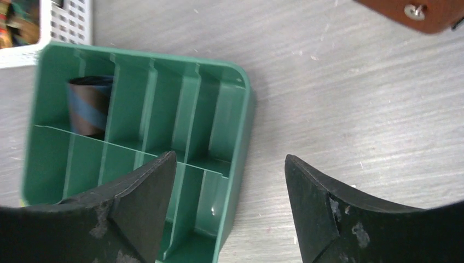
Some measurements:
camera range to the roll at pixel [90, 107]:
0.30 metres
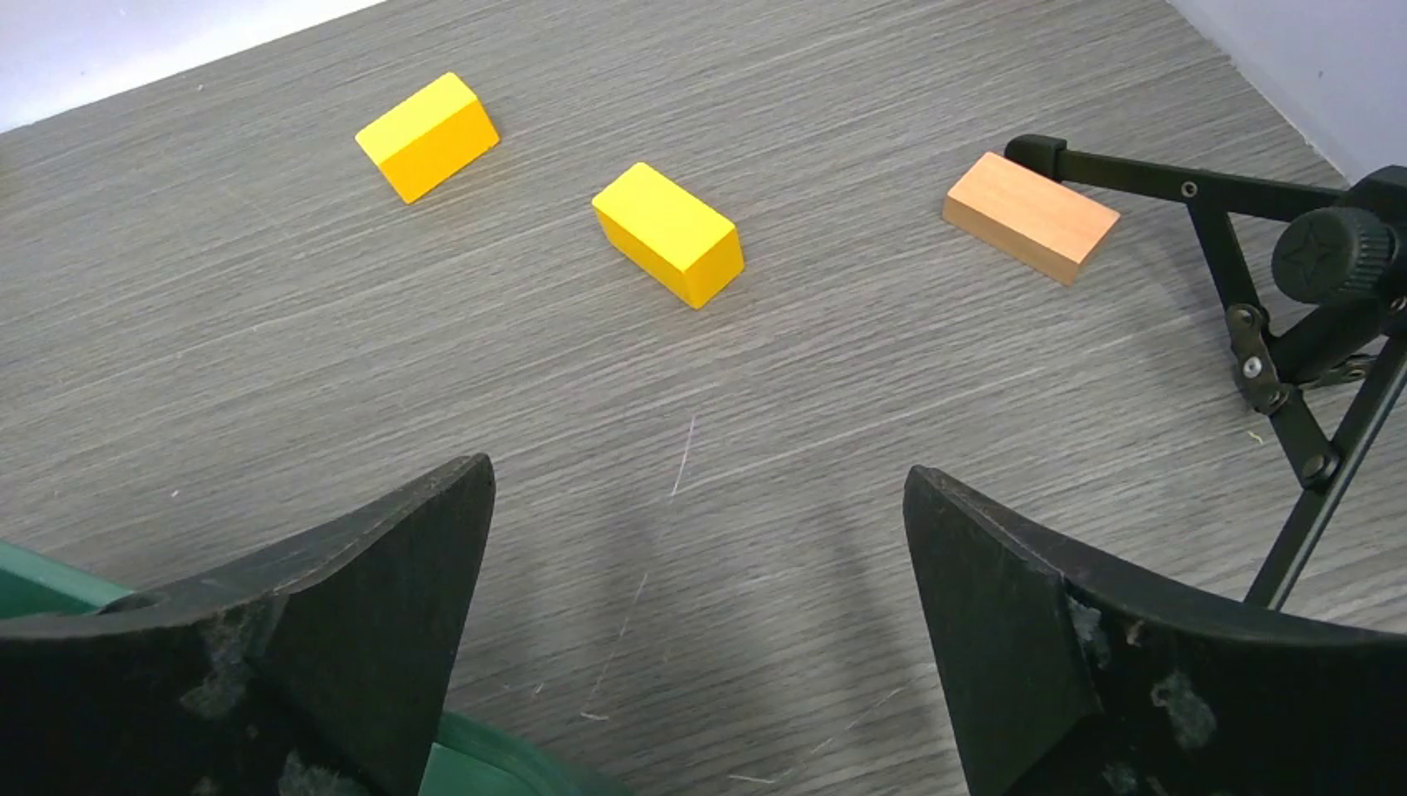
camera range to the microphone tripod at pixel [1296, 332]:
0.19 metres
